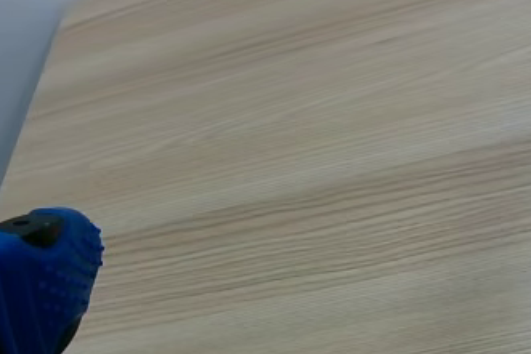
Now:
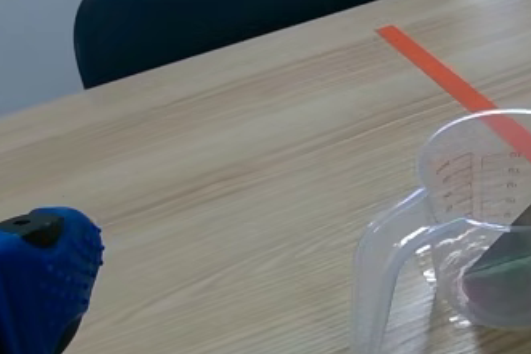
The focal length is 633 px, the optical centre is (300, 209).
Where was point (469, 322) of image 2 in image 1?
out of view
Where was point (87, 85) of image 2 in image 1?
out of view
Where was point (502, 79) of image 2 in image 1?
out of view
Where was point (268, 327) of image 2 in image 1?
out of view
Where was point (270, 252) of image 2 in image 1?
out of view
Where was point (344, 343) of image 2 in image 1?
out of view
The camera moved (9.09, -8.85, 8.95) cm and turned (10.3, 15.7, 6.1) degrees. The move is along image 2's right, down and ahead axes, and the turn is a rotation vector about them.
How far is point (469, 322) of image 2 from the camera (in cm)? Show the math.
Same point in image 1: out of view, so can't triangulate
Estimated depth ≈ 34.0 cm
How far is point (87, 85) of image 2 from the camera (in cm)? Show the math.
Same point in image 1: out of view, so can't triangulate
Estimated depth ≈ 62.3 cm
